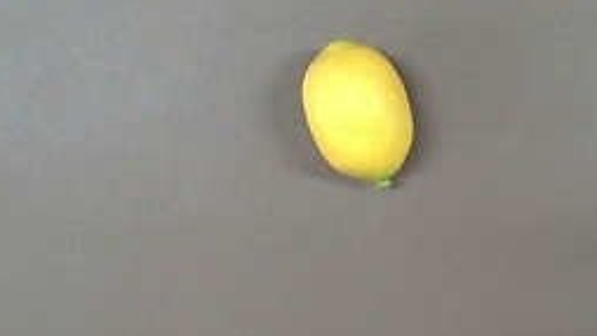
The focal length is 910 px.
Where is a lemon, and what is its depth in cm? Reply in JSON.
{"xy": [358, 109], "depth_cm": 53.2}
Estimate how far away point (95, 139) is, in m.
0.601
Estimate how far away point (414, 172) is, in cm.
59.9
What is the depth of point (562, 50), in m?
0.584
